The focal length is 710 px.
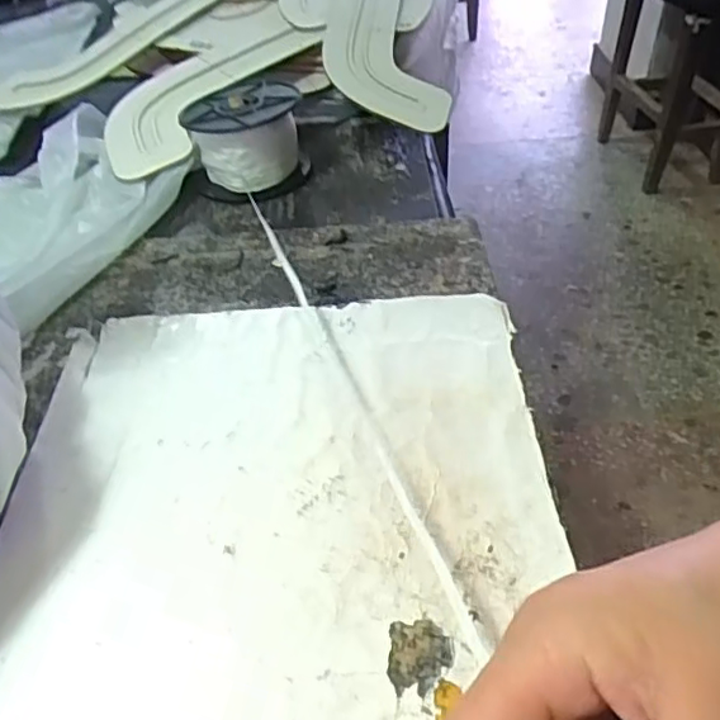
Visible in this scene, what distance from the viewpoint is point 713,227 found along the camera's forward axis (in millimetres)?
1786

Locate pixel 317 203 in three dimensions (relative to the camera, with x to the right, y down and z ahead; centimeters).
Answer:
(-3.2, -11.8, 53.9)

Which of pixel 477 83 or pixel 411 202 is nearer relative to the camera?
pixel 411 202

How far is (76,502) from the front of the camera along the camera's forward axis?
1.107 ft

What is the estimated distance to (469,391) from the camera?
1.252 ft

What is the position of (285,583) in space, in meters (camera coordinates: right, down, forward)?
(-0.031, 0.095, 0.302)

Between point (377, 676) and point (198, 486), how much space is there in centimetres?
12.5

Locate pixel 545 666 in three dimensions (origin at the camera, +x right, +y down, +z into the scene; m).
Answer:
(0.047, 0.077, 0.179)

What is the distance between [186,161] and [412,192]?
176mm

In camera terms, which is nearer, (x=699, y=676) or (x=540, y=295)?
(x=699, y=676)

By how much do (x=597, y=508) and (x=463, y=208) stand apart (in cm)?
101.4

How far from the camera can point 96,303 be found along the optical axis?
1.481ft

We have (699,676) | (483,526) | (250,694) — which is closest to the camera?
(699,676)

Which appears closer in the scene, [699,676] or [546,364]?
[699,676]

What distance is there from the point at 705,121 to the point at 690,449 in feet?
3.304

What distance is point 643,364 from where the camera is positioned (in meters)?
1.459

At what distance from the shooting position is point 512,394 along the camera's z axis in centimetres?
37.8

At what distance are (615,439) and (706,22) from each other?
3.233ft

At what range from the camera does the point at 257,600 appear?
0.297 m

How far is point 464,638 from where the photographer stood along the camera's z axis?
0.280 meters

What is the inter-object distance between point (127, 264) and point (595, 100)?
2337 millimetres

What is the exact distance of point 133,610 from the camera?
0.297m

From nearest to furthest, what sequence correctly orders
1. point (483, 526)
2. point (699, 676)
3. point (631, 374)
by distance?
point (699, 676), point (483, 526), point (631, 374)
